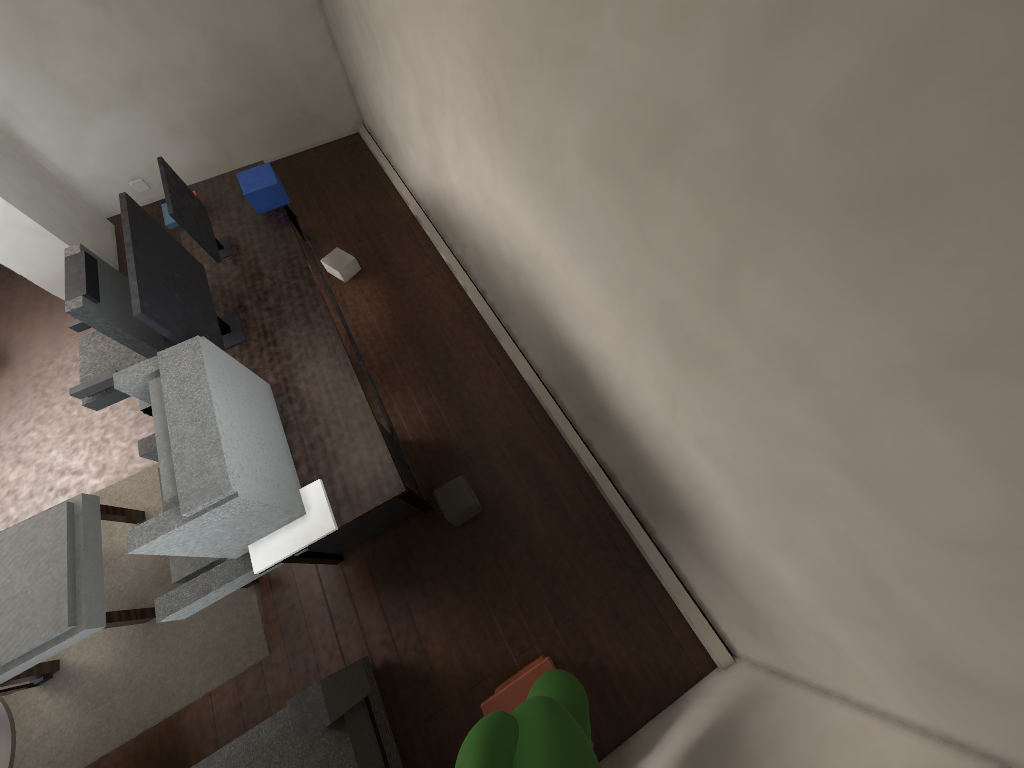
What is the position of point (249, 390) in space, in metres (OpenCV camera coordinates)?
(-1.276, 0.032, 1.805)

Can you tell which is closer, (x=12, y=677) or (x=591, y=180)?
(x=591, y=180)

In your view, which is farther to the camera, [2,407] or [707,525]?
[2,407]

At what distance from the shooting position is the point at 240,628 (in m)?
2.18

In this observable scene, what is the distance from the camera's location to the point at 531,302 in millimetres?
2259

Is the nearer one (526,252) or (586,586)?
(526,252)

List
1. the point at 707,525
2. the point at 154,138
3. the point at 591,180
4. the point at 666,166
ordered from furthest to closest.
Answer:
1. the point at 154,138
2. the point at 707,525
3. the point at 591,180
4. the point at 666,166

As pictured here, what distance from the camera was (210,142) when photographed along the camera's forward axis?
3852mm

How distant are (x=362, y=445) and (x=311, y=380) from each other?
1.715 feet

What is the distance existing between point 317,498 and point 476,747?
1.19 meters

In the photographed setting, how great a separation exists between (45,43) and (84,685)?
4.61 m

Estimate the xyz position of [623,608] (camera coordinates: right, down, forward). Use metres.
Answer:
(0.650, 1.308, 2.163)

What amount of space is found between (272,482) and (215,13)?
4269 mm

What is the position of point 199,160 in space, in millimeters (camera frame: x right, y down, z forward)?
(-3299, -2359, 3919)

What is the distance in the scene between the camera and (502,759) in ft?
3.40

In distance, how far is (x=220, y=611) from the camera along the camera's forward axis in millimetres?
2219

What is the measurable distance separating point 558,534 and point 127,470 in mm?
3071

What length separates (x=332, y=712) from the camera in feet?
5.04

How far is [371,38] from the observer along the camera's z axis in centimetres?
262.2

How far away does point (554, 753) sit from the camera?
104.5cm

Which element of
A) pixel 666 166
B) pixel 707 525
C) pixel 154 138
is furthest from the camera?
pixel 154 138

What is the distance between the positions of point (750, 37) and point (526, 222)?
121.0 centimetres

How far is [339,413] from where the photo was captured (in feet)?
6.49
